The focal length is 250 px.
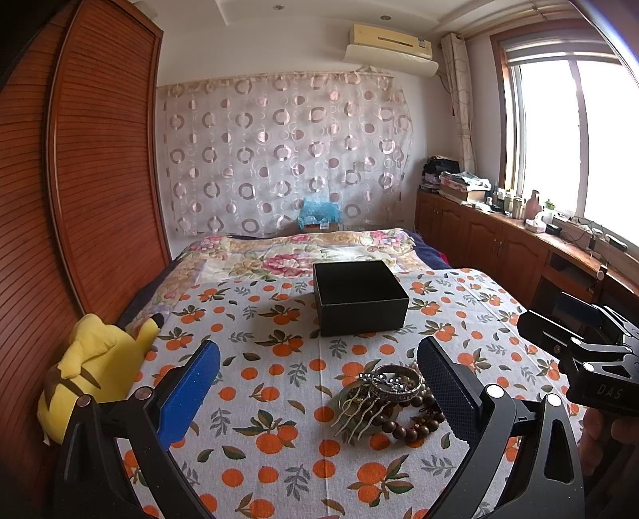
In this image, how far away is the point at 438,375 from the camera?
8.7 cm

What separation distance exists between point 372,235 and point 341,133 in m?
1.058

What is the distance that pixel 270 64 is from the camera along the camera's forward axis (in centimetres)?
155.0

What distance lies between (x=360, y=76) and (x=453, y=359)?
7.657 feet

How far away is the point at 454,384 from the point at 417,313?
13.31 inches

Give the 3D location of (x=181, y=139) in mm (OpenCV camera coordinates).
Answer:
(-1219, -1179, 1701)

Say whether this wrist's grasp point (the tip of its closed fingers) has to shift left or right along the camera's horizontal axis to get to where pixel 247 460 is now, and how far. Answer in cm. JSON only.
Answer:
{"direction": "left", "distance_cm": 6.9}

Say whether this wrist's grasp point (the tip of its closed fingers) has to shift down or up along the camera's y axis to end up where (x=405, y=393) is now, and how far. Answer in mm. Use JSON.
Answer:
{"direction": "down", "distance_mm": 90}

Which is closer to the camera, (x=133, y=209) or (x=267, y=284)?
(x=267, y=284)

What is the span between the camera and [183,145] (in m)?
1.731

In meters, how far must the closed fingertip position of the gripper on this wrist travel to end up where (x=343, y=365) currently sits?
0.191

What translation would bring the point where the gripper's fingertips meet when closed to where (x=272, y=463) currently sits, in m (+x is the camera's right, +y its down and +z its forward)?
(-0.044, 0.149, 0.049)

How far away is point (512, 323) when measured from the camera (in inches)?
13.46

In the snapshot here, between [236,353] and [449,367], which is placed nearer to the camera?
[449,367]

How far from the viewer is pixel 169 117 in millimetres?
1578

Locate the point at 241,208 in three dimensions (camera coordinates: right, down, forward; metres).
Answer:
(-0.692, -0.573, 2.088)

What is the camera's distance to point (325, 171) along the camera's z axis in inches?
81.74

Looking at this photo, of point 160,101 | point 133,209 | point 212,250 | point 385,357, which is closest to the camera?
point 385,357

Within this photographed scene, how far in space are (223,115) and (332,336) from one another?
84.01 inches

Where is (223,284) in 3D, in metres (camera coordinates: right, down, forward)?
(-0.197, 0.026, 0.481)

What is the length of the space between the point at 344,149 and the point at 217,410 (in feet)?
7.165

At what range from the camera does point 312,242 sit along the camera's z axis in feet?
4.846

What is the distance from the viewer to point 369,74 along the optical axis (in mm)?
1661

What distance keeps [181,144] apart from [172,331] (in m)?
2.089

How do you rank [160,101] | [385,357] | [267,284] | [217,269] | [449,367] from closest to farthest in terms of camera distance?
1. [449,367]
2. [385,357]
3. [267,284]
4. [217,269]
5. [160,101]

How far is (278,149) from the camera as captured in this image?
1918 millimetres

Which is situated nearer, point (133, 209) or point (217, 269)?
point (133, 209)
